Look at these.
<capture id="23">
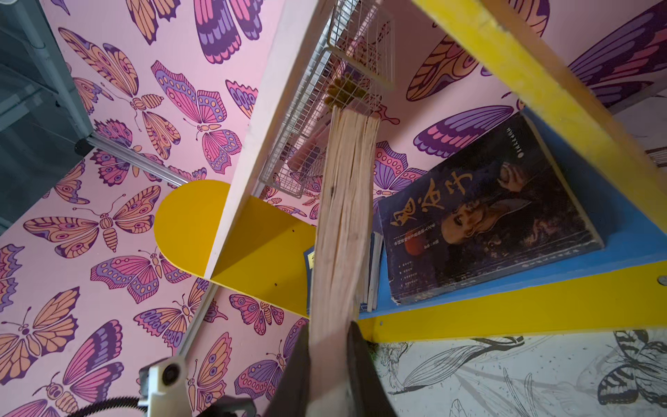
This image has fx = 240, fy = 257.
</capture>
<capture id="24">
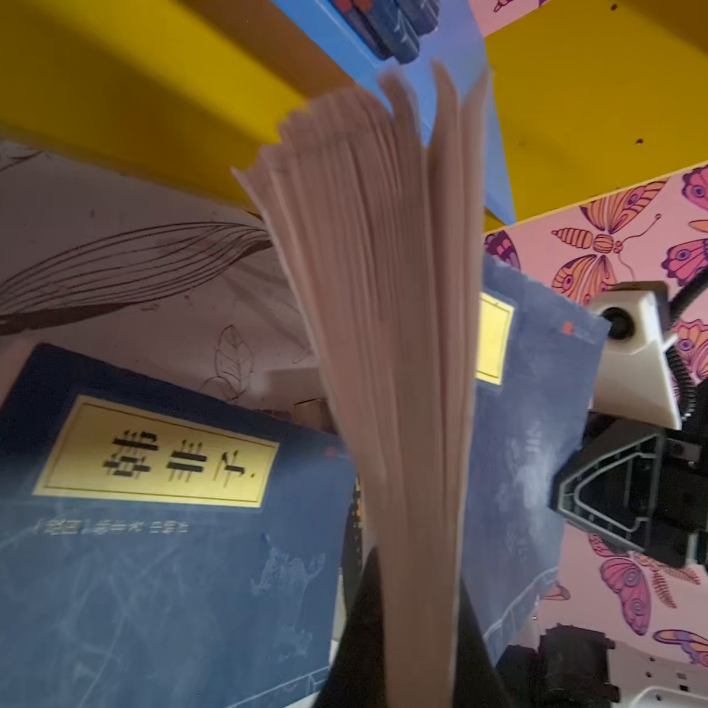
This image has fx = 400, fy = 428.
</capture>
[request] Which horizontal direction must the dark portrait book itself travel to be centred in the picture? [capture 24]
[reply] right
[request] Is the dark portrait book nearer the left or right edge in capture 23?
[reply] right
